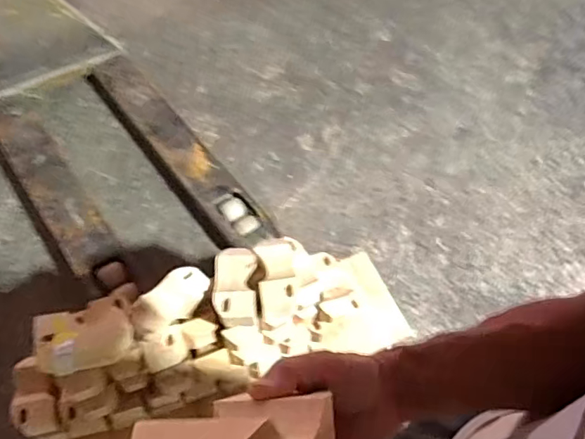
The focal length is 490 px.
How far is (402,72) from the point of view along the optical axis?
1.758 metres

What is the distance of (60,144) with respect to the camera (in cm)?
164.0

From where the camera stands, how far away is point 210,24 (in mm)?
2032

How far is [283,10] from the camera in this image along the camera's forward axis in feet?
6.178

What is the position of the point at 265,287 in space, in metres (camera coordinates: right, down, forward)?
(-0.051, 0.129, 0.943)

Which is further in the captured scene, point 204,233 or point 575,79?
point 575,79

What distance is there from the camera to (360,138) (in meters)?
1.676

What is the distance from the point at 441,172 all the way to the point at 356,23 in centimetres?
68.2

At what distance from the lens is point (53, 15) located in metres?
1.559

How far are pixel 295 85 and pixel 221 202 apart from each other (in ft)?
1.827

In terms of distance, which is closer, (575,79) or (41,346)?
(41,346)

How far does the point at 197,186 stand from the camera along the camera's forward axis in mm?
1489

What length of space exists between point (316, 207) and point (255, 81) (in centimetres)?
54.1

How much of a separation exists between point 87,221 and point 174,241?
0.807 feet

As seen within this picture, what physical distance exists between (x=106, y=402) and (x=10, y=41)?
3.893ft

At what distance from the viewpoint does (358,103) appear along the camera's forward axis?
1.734 m

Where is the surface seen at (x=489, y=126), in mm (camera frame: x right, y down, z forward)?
(698, -327, 1720)

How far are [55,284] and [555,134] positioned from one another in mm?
1691

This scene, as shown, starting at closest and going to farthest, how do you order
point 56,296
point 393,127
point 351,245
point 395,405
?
point 395,405 < point 56,296 < point 351,245 < point 393,127

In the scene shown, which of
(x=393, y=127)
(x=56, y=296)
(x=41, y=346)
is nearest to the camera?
(x=41, y=346)

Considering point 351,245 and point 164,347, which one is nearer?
point 164,347

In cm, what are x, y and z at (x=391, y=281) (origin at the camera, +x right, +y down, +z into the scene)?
(29.4, 18.4, 144.6)

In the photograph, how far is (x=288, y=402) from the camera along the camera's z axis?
1.000 feet
